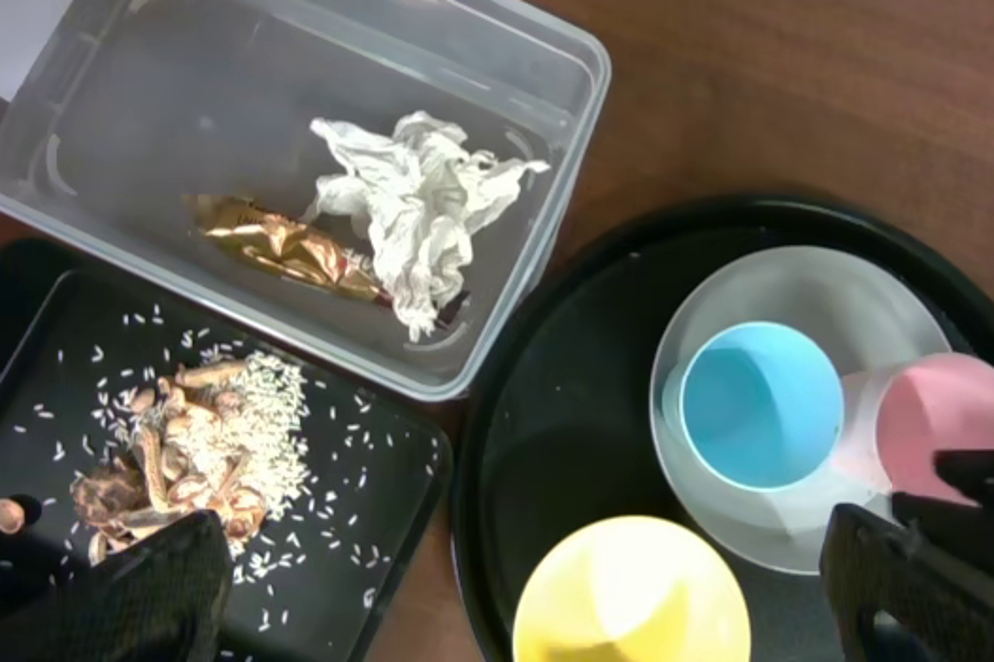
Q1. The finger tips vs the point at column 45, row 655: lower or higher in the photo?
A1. Higher

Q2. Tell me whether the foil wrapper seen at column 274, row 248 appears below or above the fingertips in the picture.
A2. Above

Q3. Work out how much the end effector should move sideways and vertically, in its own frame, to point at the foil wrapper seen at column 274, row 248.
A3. 14.4 centimeters left; 4.0 centimeters down

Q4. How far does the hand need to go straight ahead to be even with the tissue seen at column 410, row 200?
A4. 25.2 centimeters

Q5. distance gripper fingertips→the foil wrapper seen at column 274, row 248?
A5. 29.5 centimeters

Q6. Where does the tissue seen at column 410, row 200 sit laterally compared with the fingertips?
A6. 6.5 centimeters left

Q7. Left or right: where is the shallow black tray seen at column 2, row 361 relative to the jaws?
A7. Left

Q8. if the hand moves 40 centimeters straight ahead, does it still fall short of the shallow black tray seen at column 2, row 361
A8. No

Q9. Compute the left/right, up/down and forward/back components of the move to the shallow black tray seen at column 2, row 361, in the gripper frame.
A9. 30.3 centimeters left; 10.0 centimeters down; 23.1 centimeters forward

